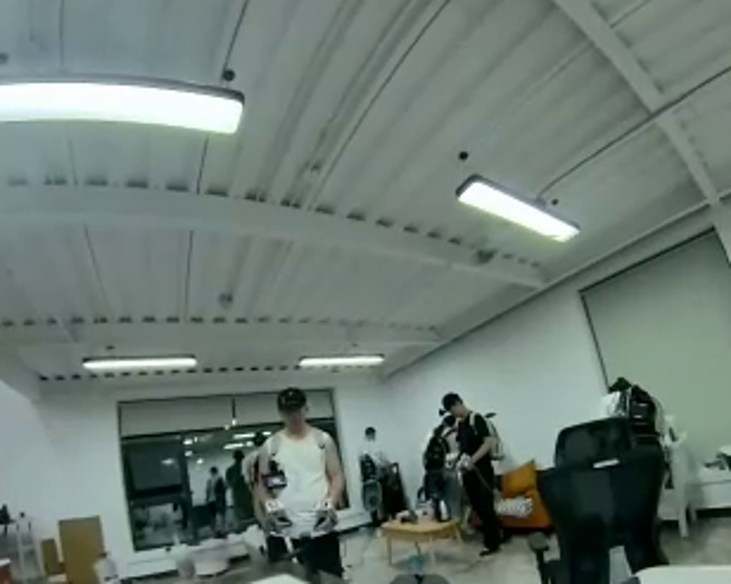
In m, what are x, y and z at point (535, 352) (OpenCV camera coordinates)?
(1.950, 0.635, 3.790)

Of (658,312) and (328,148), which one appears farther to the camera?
(658,312)

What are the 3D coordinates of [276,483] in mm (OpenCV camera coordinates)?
(-522, 1017, 1767)

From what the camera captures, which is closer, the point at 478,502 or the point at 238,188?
the point at 238,188

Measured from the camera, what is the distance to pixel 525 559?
7.357 ft

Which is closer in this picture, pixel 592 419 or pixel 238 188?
pixel 238 188

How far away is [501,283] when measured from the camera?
12.908 feet

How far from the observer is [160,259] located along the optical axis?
261.3 centimetres

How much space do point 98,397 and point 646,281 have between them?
670.0 cm

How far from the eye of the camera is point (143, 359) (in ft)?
11.093

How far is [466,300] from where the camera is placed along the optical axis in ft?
13.992

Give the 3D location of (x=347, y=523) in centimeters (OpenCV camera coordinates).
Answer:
(-36.0, 335.5, 454.3)

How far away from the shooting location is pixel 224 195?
2209mm

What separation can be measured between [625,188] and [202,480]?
594.2cm

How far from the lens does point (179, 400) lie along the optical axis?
15.642 ft

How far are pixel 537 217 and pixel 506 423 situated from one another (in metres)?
2.760

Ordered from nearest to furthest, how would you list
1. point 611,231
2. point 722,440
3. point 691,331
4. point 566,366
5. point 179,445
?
1. point 722,440
2. point 691,331
3. point 611,231
4. point 566,366
5. point 179,445

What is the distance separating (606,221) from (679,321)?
1.141 metres

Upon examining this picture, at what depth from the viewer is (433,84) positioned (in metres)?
1.739

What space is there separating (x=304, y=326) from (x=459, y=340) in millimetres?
2178

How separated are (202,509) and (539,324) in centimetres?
511.7

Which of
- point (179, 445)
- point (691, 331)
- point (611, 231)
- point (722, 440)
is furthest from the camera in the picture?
point (179, 445)

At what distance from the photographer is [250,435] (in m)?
4.946
